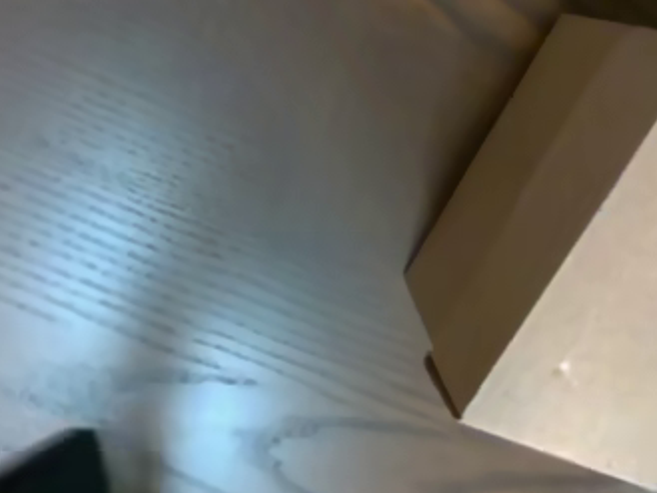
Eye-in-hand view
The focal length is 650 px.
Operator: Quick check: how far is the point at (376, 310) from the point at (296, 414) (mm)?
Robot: I get 68 mm.
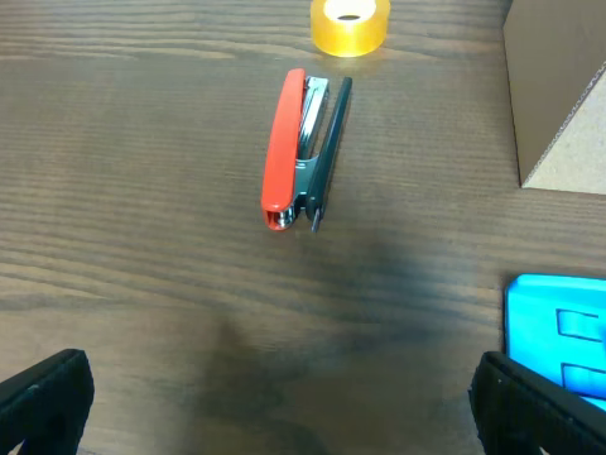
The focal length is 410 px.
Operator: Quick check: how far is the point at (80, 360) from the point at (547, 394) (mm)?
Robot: I get 99 mm.
